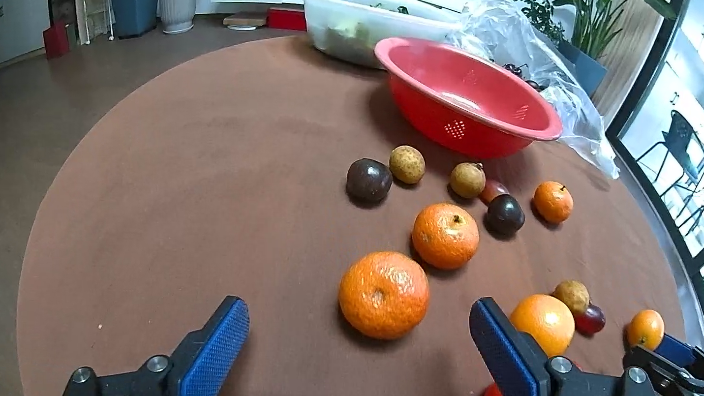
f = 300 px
For a two-finger grasp, how wide is the bumpy mandarin at pixel (x=382, y=293)?
4.0 cm
Depth check: which is nearer the camera, the bumpy mandarin at pixel (x=382, y=293) or the round brown table at pixel (x=182, y=198)?
The bumpy mandarin
